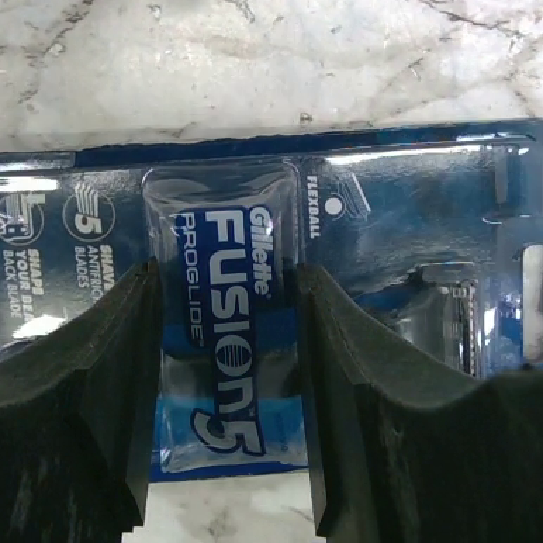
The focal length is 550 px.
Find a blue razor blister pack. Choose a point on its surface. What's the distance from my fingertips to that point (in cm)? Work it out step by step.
Where the fingertips would meet: pixel (235, 282), depth ≈ 14.9 cm
Blue razor blister pack: pixel (424, 218), depth ≈ 15.9 cm
Forward = object depth - fingertip depth = 15.9 - 14.9 = 1.0 cm
Right of the fingertips ≈ 5.4 cm
Down from the fingertips ≈ -1.7 cm
Straight-line distance = √(forward² + right² + down²) = √(1.0² + 5.4² + (-1.7)²) = 5.7 cm
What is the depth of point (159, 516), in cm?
19.3
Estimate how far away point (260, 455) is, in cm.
14.5
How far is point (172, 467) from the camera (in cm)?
14.6
